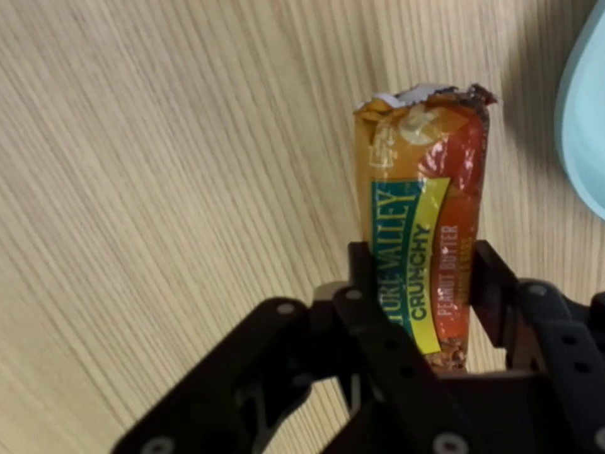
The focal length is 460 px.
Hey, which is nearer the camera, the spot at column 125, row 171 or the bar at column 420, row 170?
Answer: bar at column 420, row 170
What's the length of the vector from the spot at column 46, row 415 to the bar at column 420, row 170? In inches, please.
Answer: 11.1
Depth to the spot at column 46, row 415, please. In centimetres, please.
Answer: 29.3
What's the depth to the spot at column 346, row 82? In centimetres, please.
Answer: 19.7
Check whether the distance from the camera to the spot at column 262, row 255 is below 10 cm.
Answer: nope
